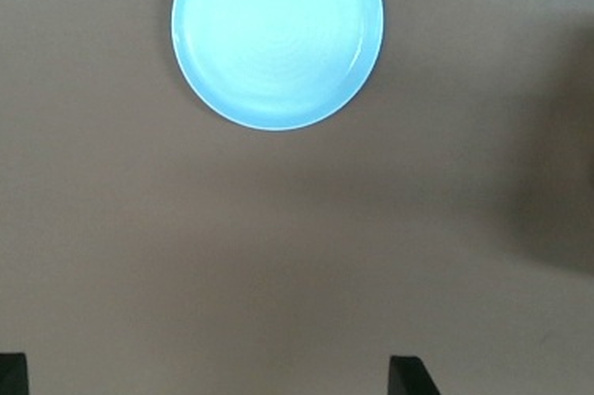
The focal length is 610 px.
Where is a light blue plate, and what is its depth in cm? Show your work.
Position in the image: (278, 14)
Edges: (172, 22), (382, 22)
Size in pixels = 382 - 172 = 210 px
True size ≈ 18.5 cm
Distance from the camera = focal length · true size / size in pixels = 610 · 18.5 / 210 = 53.7 cm
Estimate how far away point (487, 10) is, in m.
0.56
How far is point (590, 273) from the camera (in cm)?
64.3
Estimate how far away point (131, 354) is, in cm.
63.3
